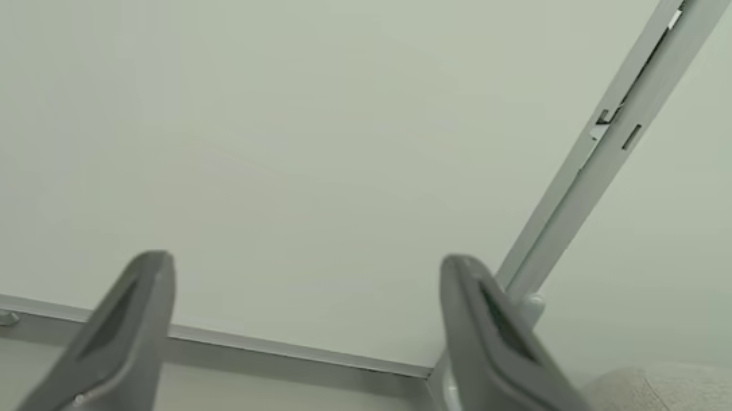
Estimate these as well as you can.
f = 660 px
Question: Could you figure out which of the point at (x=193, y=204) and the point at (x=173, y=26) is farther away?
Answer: the point at (x=193, y=204)

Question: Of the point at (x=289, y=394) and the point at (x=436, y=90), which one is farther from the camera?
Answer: the point at (x=289, y=394)

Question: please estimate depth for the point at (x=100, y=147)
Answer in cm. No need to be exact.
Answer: ~64cm

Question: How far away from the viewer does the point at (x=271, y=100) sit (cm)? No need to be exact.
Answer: ~67cm

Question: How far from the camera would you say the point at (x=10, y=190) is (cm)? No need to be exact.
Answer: ~63cm

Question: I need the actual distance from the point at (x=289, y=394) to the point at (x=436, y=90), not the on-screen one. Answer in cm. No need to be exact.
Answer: ~44cm

